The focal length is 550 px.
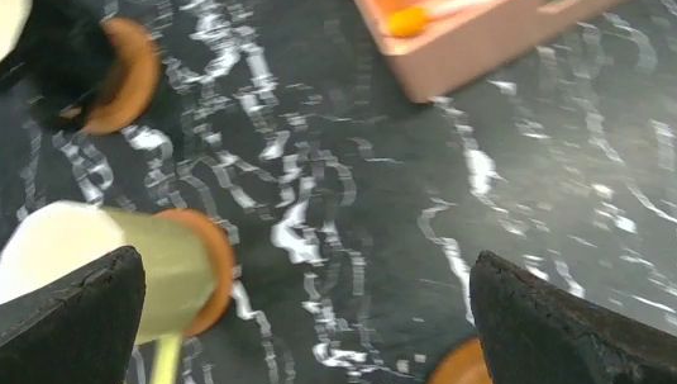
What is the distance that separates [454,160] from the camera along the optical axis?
0.341m

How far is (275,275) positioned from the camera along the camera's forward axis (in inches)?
14.33

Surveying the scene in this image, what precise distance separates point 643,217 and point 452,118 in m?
0.120

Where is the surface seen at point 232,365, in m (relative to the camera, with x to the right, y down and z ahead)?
(-0.072, 0.117, 0.364)

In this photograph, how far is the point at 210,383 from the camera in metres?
0.367

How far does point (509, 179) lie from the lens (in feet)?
1.086

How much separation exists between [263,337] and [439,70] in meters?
0.202

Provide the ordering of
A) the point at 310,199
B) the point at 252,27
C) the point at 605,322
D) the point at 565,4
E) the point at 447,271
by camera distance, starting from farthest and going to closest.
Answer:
the point at 252,27, the point at 310,199, the point at 447,271, the point at 565,4, the point at 605,322

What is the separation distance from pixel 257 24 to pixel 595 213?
255mm

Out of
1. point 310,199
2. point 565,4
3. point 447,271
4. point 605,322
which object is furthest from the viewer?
point 310,199

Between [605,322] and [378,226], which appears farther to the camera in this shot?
[378,226]

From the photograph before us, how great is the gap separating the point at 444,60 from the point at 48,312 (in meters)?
0.246

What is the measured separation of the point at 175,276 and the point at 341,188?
0.396 feet

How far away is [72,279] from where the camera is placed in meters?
0.113

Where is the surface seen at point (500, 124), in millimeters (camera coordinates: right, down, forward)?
(98, -41, 337)

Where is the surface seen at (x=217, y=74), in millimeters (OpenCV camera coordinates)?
(-89, -86, 396)

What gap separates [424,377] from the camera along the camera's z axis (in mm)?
330

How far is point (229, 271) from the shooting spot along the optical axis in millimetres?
368

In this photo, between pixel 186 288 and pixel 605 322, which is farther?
pixel 186 288

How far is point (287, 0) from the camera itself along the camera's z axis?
0.388 meters

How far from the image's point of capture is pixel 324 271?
0.355m

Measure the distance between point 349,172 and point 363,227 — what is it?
0.037 metres
